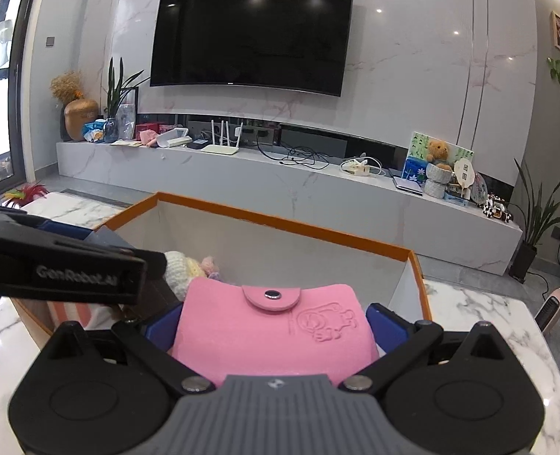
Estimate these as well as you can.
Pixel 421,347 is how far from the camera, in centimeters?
Approx. 7 centimeters.
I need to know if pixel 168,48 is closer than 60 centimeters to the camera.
No.
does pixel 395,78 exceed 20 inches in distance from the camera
Yes.
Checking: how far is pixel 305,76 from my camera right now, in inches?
Approx. 50 inches.
